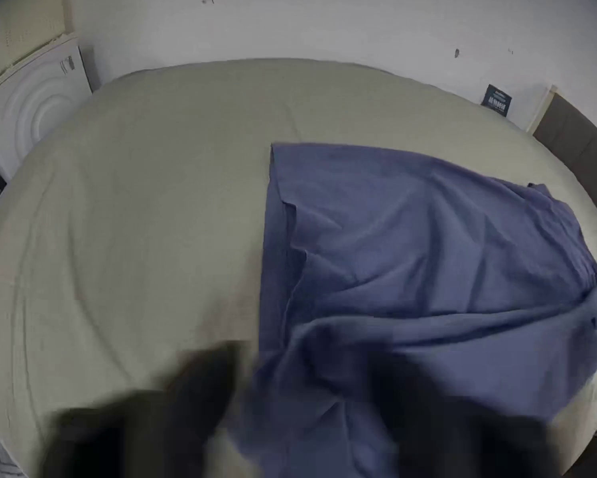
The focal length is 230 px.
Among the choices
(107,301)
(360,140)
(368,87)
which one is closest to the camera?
(107,301)

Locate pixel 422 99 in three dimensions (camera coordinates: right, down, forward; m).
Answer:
(0.333, -0.386, 0.485)

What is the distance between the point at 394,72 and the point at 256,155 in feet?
2.705

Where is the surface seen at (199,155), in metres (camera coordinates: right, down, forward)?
(-0.118, -0.101, 0.245)

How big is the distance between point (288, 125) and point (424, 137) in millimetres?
231

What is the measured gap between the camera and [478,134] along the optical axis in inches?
15.98

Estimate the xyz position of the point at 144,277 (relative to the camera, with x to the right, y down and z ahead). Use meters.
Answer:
(-0.124, 0.029, 0.154)

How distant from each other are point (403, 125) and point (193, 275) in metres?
0.396

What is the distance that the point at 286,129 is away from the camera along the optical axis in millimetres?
287

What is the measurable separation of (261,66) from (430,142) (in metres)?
0.536

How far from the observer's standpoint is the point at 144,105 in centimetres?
36.2

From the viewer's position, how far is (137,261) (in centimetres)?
16.1

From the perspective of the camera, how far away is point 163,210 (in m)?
0.194

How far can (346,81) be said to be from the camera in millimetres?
483

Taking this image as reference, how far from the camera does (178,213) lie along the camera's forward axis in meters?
0.192

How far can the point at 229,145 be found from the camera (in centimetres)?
25.7

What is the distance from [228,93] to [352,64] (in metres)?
0.586

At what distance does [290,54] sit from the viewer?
26.33 inches

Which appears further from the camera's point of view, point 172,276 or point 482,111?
point 482,111

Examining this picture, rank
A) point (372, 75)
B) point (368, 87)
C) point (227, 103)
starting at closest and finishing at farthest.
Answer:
point (227, 103) < point (368, 87) < point (372, 75)

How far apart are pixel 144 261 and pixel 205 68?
702 mm

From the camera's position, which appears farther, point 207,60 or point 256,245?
point 207,60

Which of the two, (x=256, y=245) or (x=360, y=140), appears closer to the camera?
(x=256, y=245)
